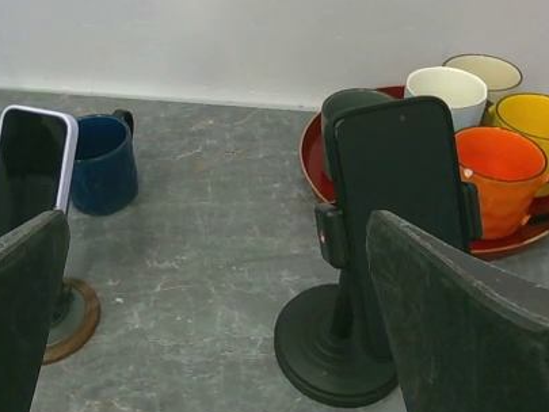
Q: Would a person carrying the phone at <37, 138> over to the round stand at <331, 369> have to move it toward the right or the left side of the photo?
A: right
Q: Given the fingertips' 80 centimetres straight-line range, does the blue mug lie out of range? Reply YES or NO.
A: NO
